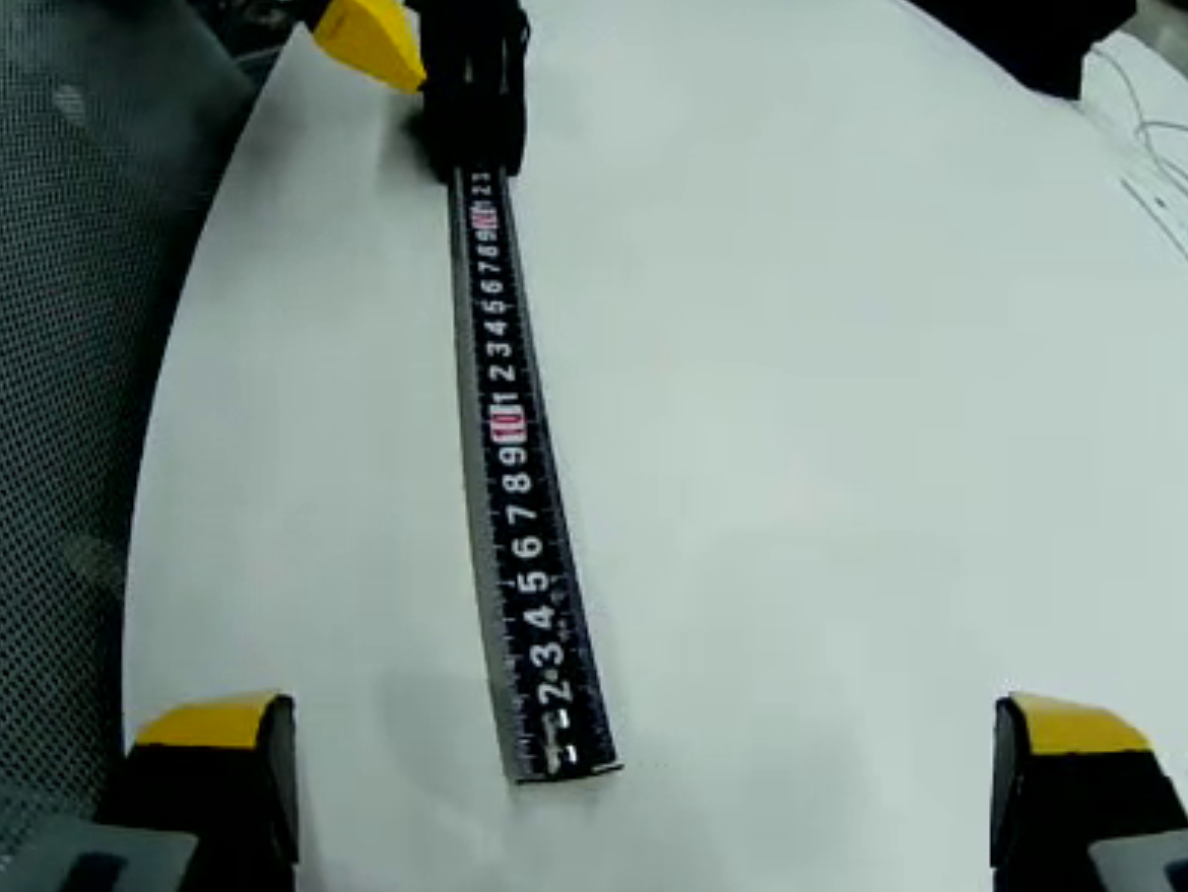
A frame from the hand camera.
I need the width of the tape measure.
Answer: about 2.6 centimeters
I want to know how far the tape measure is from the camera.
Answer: about 13.9 centimeters
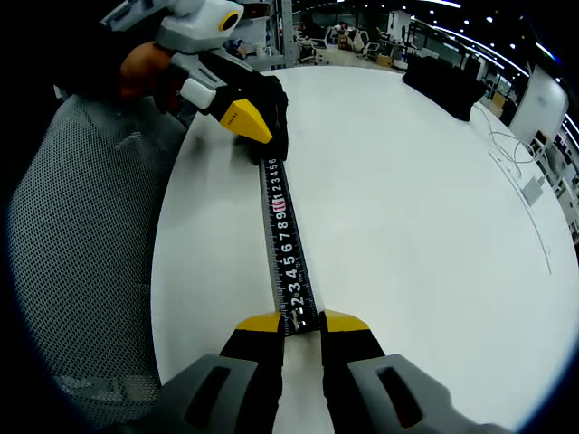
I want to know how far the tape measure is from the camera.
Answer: about 12.9 centimeters
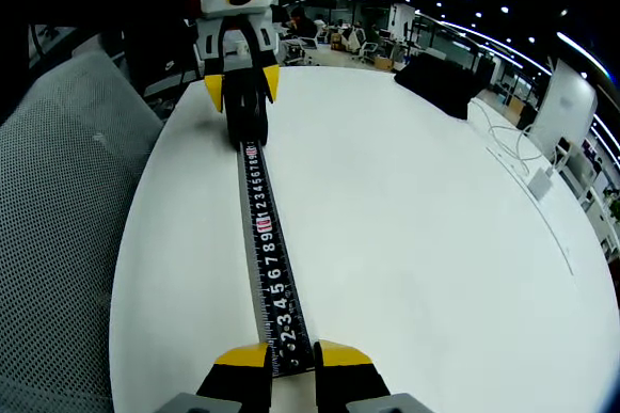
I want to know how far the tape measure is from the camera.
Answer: about 13.0 centimeters
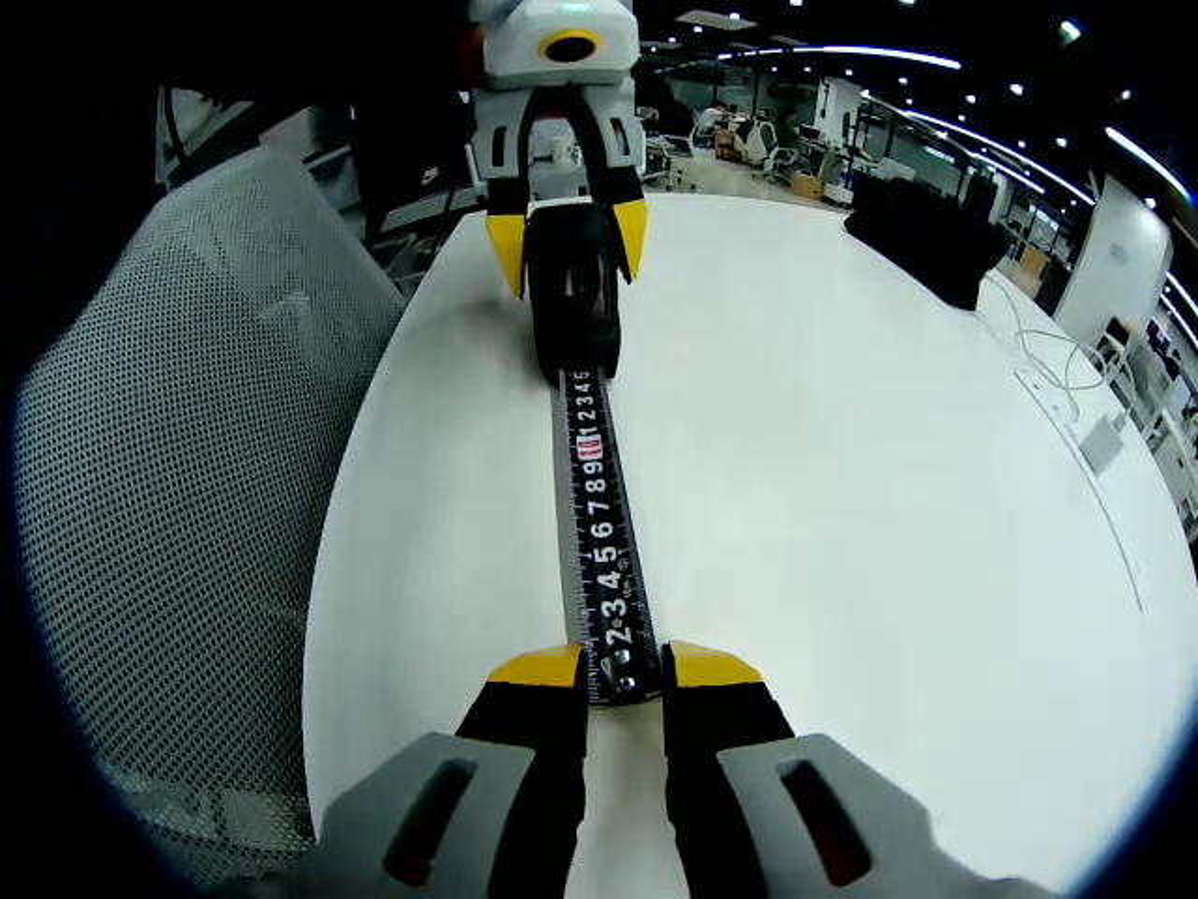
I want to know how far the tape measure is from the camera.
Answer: about 12.2 centimeters
